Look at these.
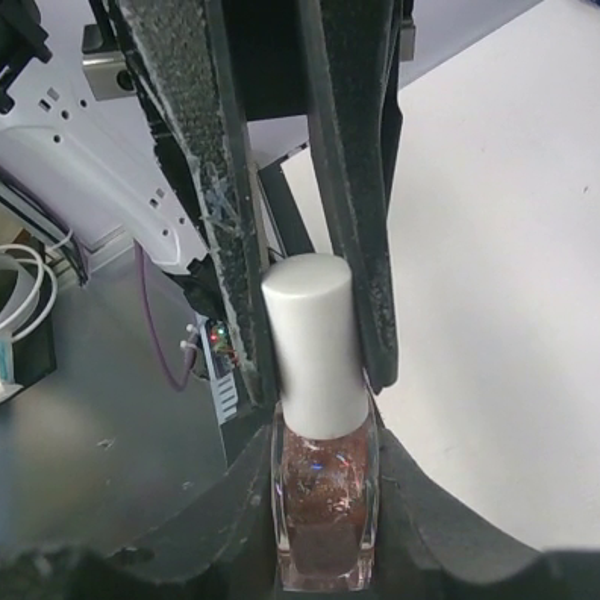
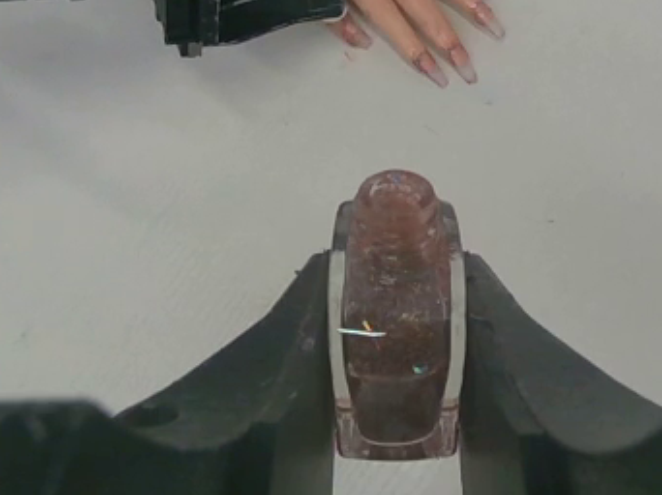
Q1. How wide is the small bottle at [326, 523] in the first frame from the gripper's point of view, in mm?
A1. 19 millimeters

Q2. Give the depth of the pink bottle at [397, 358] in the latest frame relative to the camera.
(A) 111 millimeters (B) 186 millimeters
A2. A

